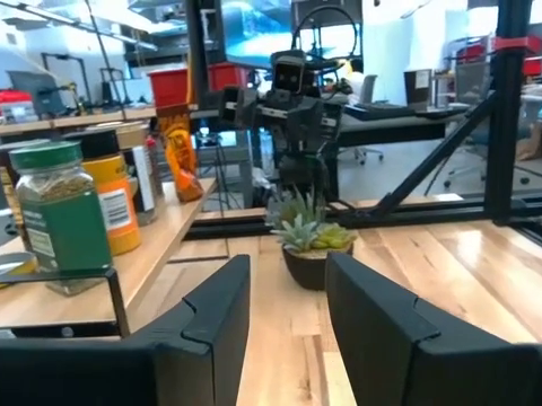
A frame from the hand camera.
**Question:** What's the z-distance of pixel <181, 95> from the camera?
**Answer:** I'd say 2098 millimetres.

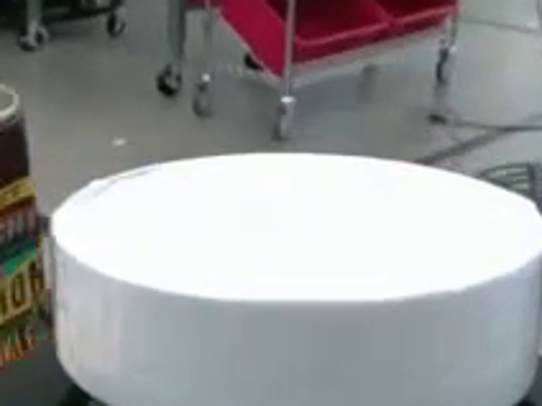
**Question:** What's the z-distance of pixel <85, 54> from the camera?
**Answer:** I'd say 4054 millimetres.

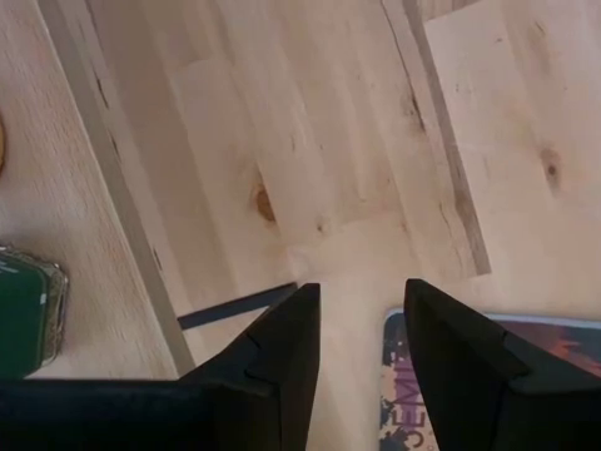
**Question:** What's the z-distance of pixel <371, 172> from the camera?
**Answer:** I'd say 269 millimetres.

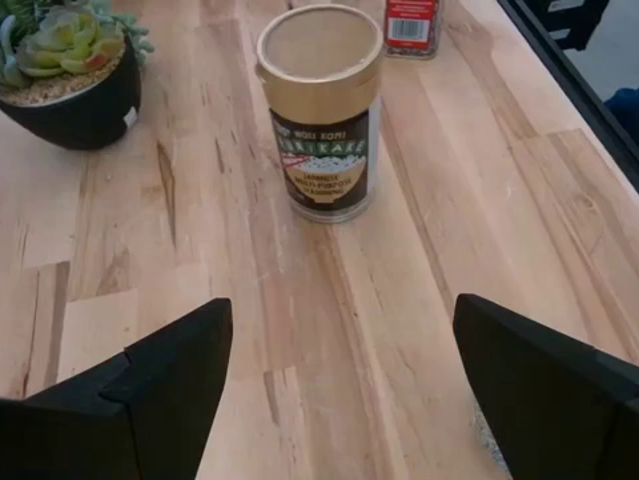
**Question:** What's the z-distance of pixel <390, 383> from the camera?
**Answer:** I'd say 224 millimetres.

